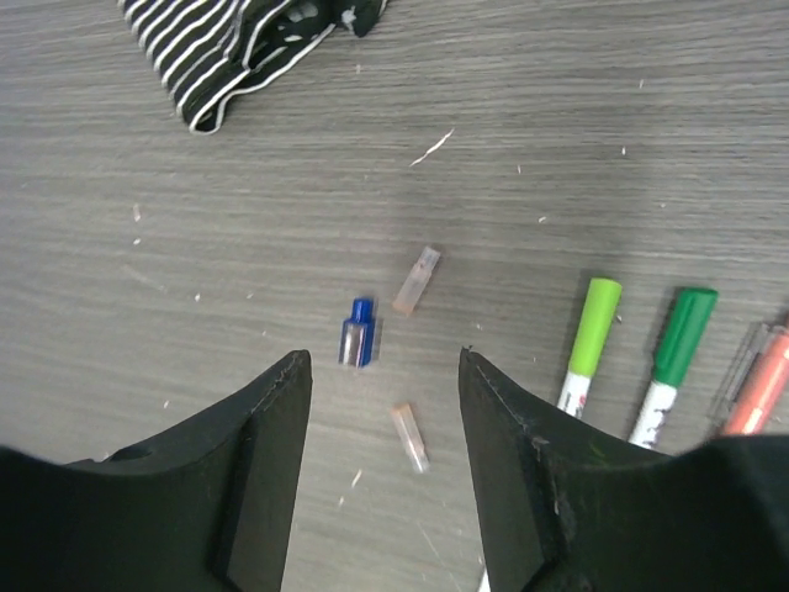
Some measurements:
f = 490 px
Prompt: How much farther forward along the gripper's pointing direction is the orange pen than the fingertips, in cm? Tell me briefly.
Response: Around 1.3 cm to go.

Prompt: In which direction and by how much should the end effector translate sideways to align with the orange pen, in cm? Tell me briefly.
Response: From here, 14.9 cm to the right.

